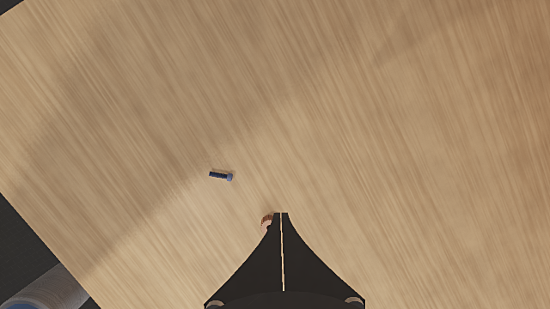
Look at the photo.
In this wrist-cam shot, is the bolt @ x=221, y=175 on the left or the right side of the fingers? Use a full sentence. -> To grasp the bolt @ x=221, y=175, the jaws have to slide left.
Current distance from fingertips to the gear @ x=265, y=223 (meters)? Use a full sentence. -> From the fingertips, the distance to the gear @ x=265, y=223 comes to 0.200 meters.
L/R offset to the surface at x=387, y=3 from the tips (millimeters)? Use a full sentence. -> The lateral offset of the surface at x=387, y=3 from the gripper fingertips is 149 millimeters to the right.
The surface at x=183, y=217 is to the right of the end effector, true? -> no
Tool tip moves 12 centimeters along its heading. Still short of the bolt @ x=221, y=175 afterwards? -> yes
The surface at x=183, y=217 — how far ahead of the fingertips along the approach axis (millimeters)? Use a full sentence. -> The approach-axis offset between the TCP and the surface at x=183, y=217 is 184 millimeters.
